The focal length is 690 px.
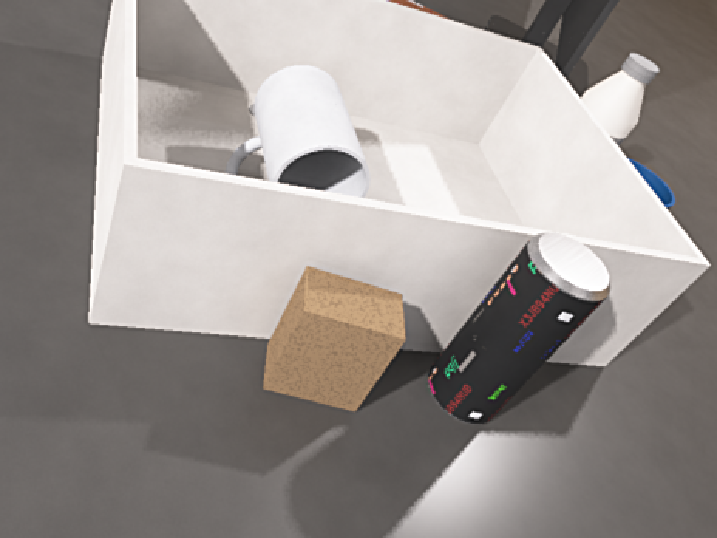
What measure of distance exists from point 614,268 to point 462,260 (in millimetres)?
115

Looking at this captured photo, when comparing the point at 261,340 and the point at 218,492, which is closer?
the point at 218,492

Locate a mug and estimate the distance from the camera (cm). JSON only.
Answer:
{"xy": [305, 125], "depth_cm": 48.0}

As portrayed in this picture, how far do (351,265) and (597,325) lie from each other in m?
0.22

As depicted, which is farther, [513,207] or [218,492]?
[513,207]

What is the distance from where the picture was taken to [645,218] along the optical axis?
542 mm

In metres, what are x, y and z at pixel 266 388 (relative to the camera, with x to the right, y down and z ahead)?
(-0.056, 0.072, 0.413)

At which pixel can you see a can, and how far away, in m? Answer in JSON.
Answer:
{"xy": [518, 326], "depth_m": 0.401}

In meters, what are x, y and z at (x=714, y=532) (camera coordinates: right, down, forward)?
(0.244, 0.181, 0.485)

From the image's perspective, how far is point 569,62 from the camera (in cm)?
72.0

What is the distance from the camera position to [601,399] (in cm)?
53.7

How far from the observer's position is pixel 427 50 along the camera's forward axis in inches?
25.80

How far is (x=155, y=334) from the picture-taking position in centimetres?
41.0

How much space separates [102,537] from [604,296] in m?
0.29

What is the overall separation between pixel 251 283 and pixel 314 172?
17.5 cm

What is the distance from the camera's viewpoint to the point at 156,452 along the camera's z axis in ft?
1.17

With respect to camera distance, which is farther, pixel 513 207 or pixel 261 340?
pixel 513 207

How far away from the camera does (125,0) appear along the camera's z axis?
1.416ft

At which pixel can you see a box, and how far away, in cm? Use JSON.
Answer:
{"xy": [334, 339], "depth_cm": 38.4}

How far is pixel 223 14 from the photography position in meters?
0.58
